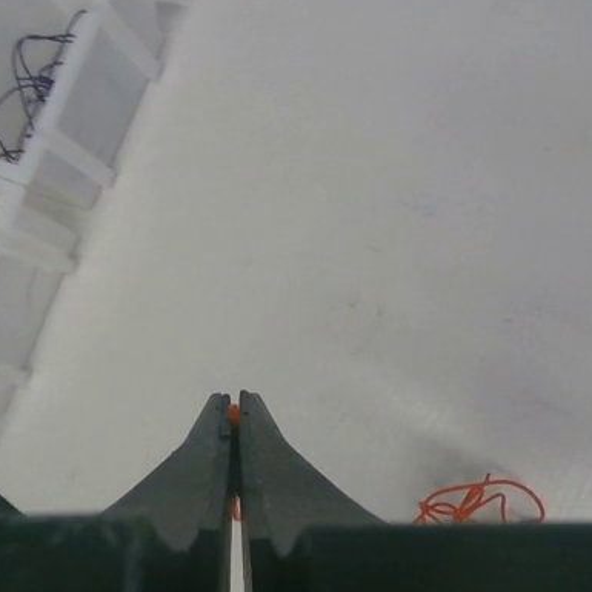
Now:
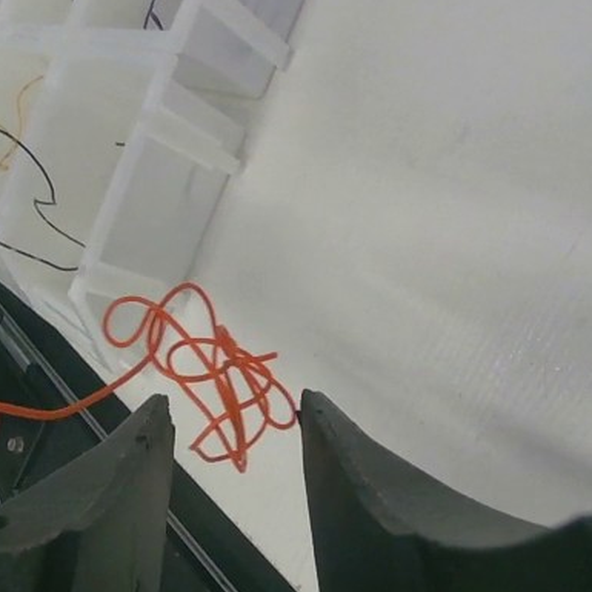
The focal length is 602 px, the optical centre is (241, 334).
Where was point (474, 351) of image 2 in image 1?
hidden
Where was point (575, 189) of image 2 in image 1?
[318, 310]
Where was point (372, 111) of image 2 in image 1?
[182, 235]
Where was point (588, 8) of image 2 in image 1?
[322, 186]
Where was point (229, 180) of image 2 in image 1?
[65, 277]
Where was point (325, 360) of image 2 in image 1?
[152, 428]
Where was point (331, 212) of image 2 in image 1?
[152, 311]
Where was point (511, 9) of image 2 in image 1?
[276, 176]
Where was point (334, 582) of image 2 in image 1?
on the gripper
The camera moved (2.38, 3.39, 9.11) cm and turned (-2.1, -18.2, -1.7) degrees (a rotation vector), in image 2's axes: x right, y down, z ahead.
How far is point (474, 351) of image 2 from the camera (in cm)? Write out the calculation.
In image 1: hidden, so can't triangulate
Depth by eye: about 25.7 cm
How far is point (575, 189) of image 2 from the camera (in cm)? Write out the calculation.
In image 1: (318, 310)
Lens distortion: small
Corrected for the turn = (318, 310) rotated by (2.1, 18.2, 1.7) degrees = (530, 290)
Shift in y = 290 - 189 = 101 px
Pixels from centre = 290 - 334 = -44 px
Depth = (focal length * move down - pixels from centre * move ahead) / shift = (602 * 3.39 - (-44) * 9.11) / 101 = (2040.78 - (-400.84)) / 101 = 2441.62 / 101 = 24.2 cm
